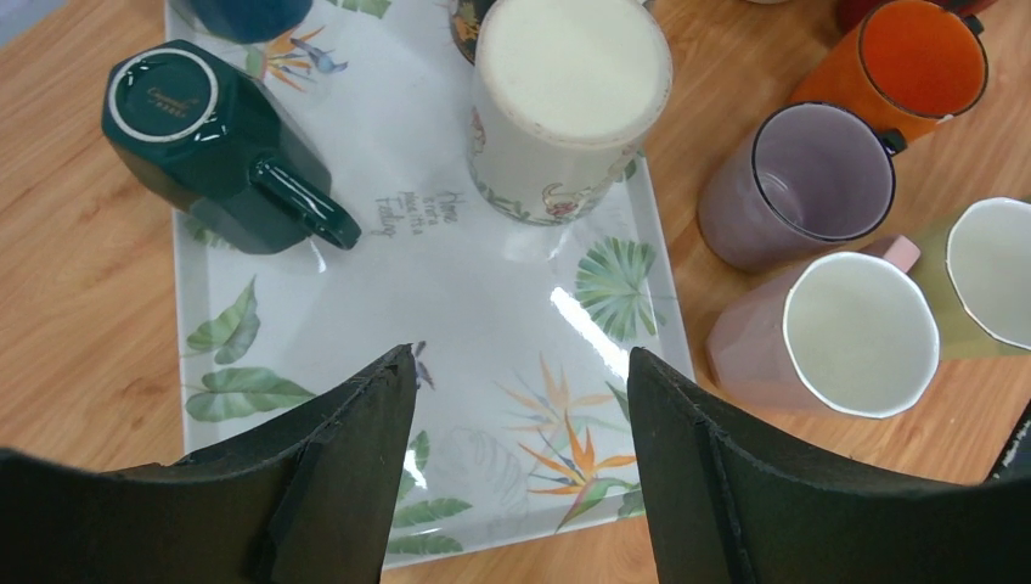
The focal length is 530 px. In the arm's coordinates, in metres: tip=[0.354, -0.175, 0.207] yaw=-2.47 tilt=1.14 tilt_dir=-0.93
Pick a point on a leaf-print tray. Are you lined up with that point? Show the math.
Leaf-print tray: at (520, 303)
Spot straight below the gripper: (499, 399)
Error right in the image ~ 0.013 m
Error up in the image ~ 0.063 m
Image right, in the arm's axes = (cos(yaw), sin(yaw)) = (cos(-2.47), sin(-2.47)) = (-0.783, -0.622)
Image up, in the arm's axes = (-sin(yaw), cos(yaw)) = (0.622, -0.783)
Move = error right * image right + error up * image up = 0.013 * (-0.783, -0.622) + 0.063 * (0.622, -0.783) = (0.029, -0.057) m
Target = tip + move = (0.354, -0.175) + (0.029, -0.057) = (0.383, -0.232) m
Distance to move = sqrt(0.029**2 + (-0.057)**2) = 0.064 m
Lined up (within 0.02 m)? 0.064 >= 0.02, so no
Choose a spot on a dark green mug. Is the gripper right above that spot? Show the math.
Dark green mug: at (202, 134)
Spot straight below the gripper: (499, 399)
Error right in the image ~ -0.138 m
Error up in the image ~ 0.107 m
Image right, in the arm's axes = (cos(yaw), sin(yaw)) = (cos(-2.47), sin(-2.47)) = (-0.783, -0.622)
Image up, in the arm's axes = (-sin(yaw), cos(yaw)) = (0.622, -0.783)
Move = error right * image right + error up * image up = -0.138 * (-0.783, -0.622) + 0.107 * (0.622, -0.783) = (0.175, 0.002) m
Target = tip + move = (0.354, -0.175) + (0.175, 0.002) = (0.529, -0.173) m
Distance to move = sqrt(0.175**2 + 0.002**2) = 0.175 m
Lined up (within 0.02 m)? 0.175 >= 0.02, so no
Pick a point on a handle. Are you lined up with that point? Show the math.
Handle: at (281, 183)
Spot straight below the gripper: (499, 399)
Error right in the image ~ -0.116 m
Error up in the image ~ 0.102 m
Image right, in the arm's axes = (cos(yaw), sin(yaw)) = (cos(-2.47), sin(-2.47)) = (-0.783, -0.622)
Image up, in the arm's axes = (-sin(yaw), cos(yaw)) = (0.622, -0.783)
Move = error right * image right + error up * image up = -0.116 * (-0.783, -0.622) + 0.102 * (0.622, -0.783) = (0.154, -0.008) m
Target = tip + move = (0.354, -0.175) + (0.154, -0.008) = (0.508, -0.183) m
Distance to move = sqrt(0.154**2 + (-0.008)**2) = 0.154 m
Lined up (within 0.02 m)? 0.154 >= 0.02, so no
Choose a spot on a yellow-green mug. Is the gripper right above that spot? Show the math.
Yellow-green mug: at (972, 270)
Spot straight below the gripper: (499, 399)
Error right in the image ~ 0.256 m
Error up in the image ~ 0.067 m
Image right, in the arm's axes = (cos(yaw), sin(yaw)) = (cos(-2.47), sin(-2.47)) = (-0.783, -0.622)
Image up, in the arm's axes = (-sin(yaw), cos(yaw)) = (0.622, -0.783)
Move = error right * image right + error up * image up = 0.256 * (-0.783, -0.622) + 0.067 * (0.622, -0.783) = (-0.159, -0.212) m
Target = tip + move = (0.354, -0.175) + (-0.159, -0.212) = (0.195, -0.387) m
Distance to move = sqrt((-0.159)**2 + (-0.212)**2) = 0.265 m
Lined up (within 0.02 m)? 0.265 >= 0.02, so no
